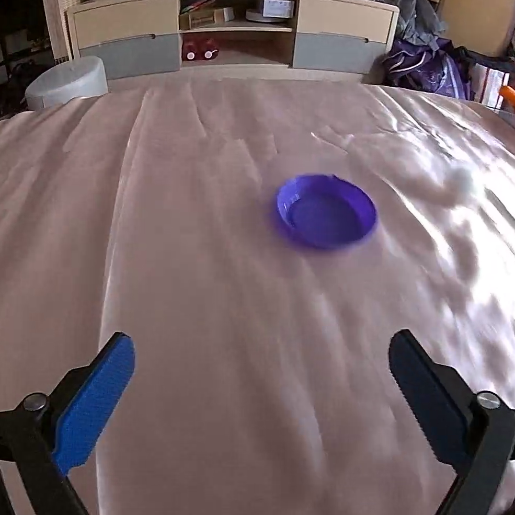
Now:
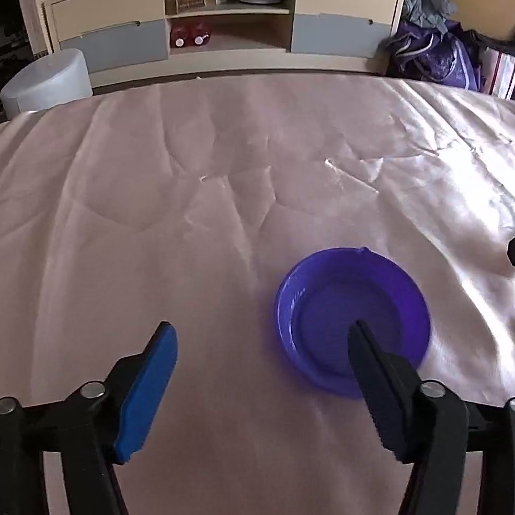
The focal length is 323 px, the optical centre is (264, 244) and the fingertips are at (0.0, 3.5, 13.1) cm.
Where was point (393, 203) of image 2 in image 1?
[358, 159]
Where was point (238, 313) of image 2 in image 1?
[252, 207]
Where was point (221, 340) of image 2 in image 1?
[242, 220]
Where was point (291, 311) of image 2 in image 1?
[286, 207]
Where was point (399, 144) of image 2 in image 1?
[366, 126]
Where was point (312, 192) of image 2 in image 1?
[302, 149]
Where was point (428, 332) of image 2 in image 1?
[375, 222]
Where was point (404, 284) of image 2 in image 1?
[360, 196]
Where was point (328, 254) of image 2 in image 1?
[309, 177]
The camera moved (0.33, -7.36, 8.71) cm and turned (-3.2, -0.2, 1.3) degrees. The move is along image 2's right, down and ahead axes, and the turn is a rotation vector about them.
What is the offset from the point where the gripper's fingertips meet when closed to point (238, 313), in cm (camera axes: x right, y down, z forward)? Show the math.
Same point in image 1: (252, 207)
Lens distortion: small
Corrected for the turn = (252, 207) rotated by (3.2, 0.2, -1.3) degrees = (252, 189)
Shift in y = 189 - 313 = -124 px
Pixels from centre = 189 - 244 = -55 px
Depth = (focal length * move down - pixels from centre * move ahead) / shift = (323 * (-7.36) - (-55) * 8.71) / (-124) = (-2377.28 - (-479.05)) / (-124) = -1898.23 / (-124) = 15.3 cm
Right of the camera = (x - centre x) * depth / focal length = (238 - 264) * 15.3 / 323 = -1.2 cm
Down from the camera = (y - centre y) * depth / focal length = (313 - 244) * 15.3 / 323 = 3.3 cm
Offset = (right, down, depth) - fingertips = (-1.2, 3.3, 15.3) - (0.0, 3.5, 13.1) = (-1.2, -0.2, 2.2) cm
Would the fingertips close on that exact spot? no
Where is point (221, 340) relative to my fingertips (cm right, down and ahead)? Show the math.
Same point in image 1: (242, 220)
Lens distortion: small
Corrected for the turn = (242, 220) rotated by (3.2, 0.2, -1.3) degrees = (242, 202)
Shift in y = 202 - 340 = -138 px
Pixels from centre = 202 - 244 = -42 px
Depth = (focal length * move down - pixels from centre * move ahead) / shift = (323 * (-7.36) - (-42) * 8.71) / (-138) = (-2377.28 - (-365.82)) / (-138) = -2011.46 / (-138) = 14.6 cm
Right of the camera ~ -2.0 cm
Down from the camera ~ 4.5 cm
Offset = (right, down, depth) - fingertips = (-2.0, 4.5, 14.6) - (0.0, 3.5, 13.1) = (-2.0, 1.0, 1.5) cm
Would the fingertips close on that exact spot? maybe
